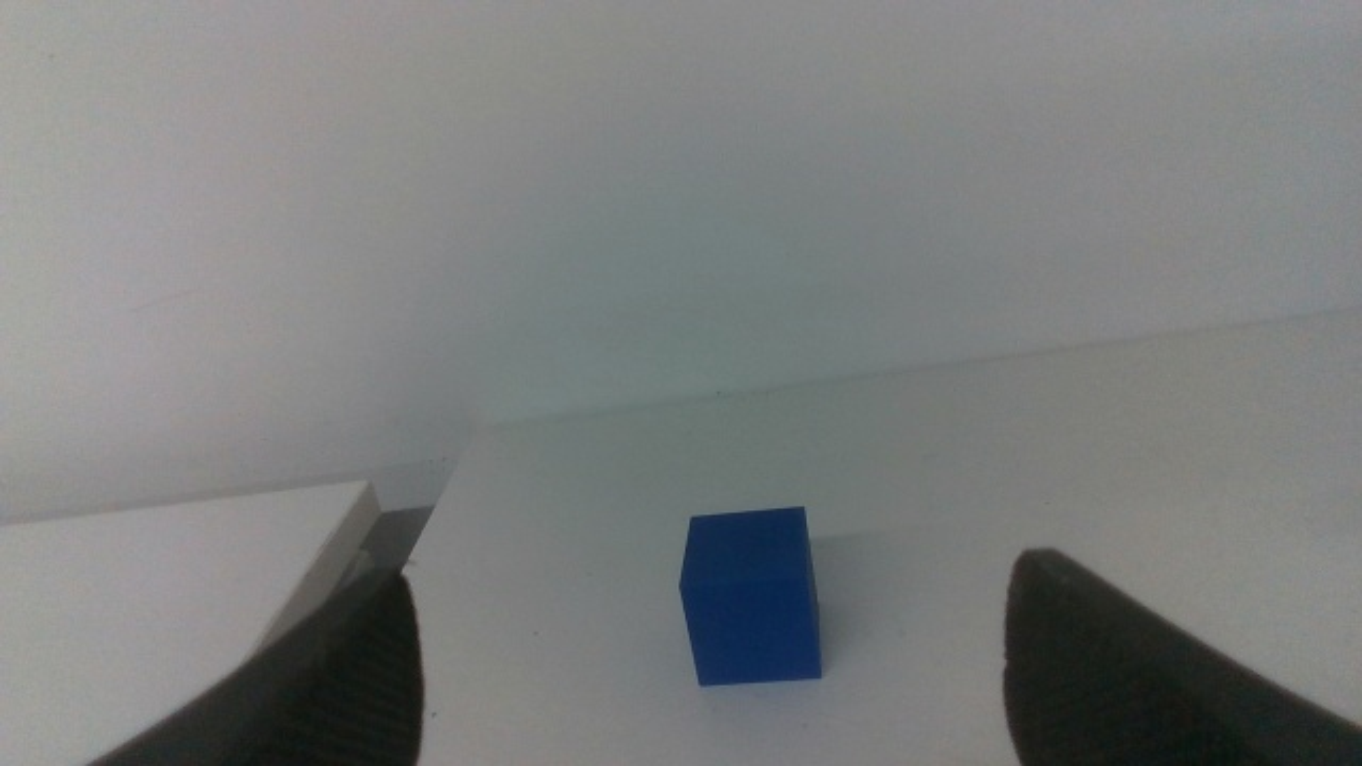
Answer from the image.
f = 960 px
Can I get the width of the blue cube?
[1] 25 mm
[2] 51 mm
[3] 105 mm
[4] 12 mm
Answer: [2] 51 mm
